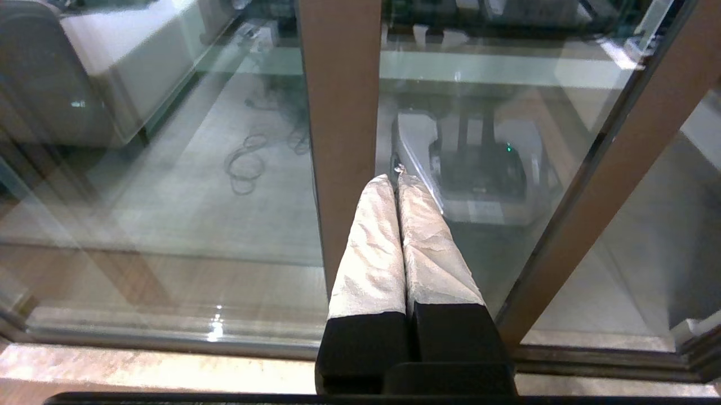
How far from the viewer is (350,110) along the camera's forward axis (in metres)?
0.44

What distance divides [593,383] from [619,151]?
770 millimetres

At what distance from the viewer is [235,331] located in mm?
1114

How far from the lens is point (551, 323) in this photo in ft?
3.55

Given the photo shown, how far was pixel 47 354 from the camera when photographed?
1129 mm

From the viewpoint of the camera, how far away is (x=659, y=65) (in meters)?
0.45

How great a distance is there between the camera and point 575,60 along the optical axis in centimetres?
46.1

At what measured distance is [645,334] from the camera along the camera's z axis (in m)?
1.10

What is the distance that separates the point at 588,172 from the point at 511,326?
547mm

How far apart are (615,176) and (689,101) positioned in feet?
0.46

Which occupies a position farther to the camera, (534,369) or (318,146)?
(534,369)

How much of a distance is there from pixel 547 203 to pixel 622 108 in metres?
0.21

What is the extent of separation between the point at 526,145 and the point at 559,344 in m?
0.81

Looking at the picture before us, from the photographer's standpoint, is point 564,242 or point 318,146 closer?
point 318,146

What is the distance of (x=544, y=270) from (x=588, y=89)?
0.42m

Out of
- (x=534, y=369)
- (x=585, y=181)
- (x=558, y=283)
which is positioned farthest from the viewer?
(x=534, y=369)

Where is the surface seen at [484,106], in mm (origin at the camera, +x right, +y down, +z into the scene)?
(169, -141, 496)

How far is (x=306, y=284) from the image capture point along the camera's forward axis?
0.89 meters

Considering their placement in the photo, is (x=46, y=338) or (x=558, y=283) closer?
(x=558, y=283)

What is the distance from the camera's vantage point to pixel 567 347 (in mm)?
1085

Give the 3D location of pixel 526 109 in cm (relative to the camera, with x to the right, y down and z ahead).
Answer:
(23.5, -14.1, 51.6)

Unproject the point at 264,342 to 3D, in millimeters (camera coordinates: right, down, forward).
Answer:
(-284, 395, 1088)

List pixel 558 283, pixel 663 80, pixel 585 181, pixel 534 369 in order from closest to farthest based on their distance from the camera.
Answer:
pixel 663 80 < pixel 585 181 < pixel 558 283 < pixel 534 369
